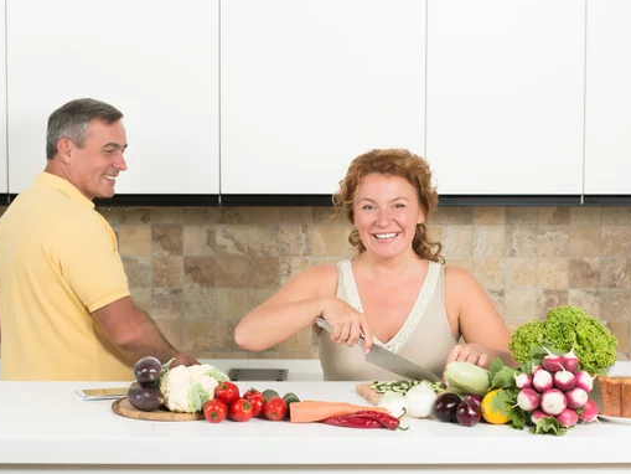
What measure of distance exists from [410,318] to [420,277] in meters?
0.14

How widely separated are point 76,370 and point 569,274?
179 cm

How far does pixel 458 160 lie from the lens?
2.73 metres

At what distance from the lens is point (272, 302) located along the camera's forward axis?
2195mm

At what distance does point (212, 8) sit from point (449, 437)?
1713mm

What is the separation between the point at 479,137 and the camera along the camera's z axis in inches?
107

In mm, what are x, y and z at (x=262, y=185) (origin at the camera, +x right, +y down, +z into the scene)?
(-164, -158, 2751)

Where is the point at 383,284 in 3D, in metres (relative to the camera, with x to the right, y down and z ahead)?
(0.18, 0.12, 2.29)

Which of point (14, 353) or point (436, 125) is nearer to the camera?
point (14, 353)

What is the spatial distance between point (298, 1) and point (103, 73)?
63 cm

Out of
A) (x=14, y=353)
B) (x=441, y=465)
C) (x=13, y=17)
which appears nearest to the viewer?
(x=441, y=465)

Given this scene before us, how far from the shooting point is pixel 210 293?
3.19m

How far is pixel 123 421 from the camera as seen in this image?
5.03 ft

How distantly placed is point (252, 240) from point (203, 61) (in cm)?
72

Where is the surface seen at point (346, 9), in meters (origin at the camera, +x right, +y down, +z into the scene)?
(0.09, -0.69, 2.71)

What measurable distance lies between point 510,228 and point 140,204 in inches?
50.8

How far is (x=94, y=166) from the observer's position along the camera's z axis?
2.39 metres

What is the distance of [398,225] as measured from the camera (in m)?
2.21

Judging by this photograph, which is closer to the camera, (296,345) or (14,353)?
(14,353)

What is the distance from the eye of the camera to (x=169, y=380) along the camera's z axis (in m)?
1.56

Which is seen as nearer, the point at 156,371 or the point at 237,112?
the point at 156,371

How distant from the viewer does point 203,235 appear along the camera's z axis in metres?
3.18

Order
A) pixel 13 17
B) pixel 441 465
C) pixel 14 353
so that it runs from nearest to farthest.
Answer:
pixel 441 465, pixel 14 353, pixel 13 17
